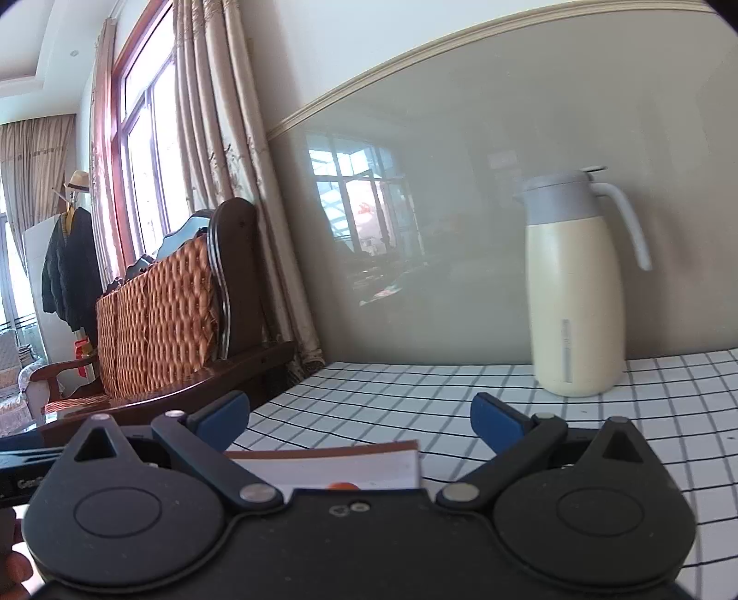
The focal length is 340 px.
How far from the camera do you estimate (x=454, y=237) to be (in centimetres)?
54.9

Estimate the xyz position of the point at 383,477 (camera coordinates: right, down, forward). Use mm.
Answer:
(20, 154, 302)

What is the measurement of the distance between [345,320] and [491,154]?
0.439m

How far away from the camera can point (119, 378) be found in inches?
46.36

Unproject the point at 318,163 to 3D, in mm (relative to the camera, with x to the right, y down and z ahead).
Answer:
(-95, -317, 669)

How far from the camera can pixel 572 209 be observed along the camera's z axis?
0.322 metres

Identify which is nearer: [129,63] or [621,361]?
[621,361]

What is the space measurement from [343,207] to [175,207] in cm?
100.8

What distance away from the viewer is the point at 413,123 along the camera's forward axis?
530 mm

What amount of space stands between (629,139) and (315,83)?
2.068 ft

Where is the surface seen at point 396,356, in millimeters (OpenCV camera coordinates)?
(67, 83, 678)

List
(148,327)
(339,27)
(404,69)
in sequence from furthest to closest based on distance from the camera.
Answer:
(148,327), (339,27), (404,69)

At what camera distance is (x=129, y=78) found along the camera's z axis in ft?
4.729

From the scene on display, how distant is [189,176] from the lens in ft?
2.642

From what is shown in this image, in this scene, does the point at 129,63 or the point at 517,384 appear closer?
the point at 517,384

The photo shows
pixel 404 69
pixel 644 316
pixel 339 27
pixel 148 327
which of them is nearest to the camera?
pixel 644 316

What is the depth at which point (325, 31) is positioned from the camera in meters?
0.578

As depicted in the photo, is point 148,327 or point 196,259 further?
point 148,327

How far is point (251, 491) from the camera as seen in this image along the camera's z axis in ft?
0.184

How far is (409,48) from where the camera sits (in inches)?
19.34

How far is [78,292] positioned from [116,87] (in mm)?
1397

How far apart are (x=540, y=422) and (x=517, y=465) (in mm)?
25

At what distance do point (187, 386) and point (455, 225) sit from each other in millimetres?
531
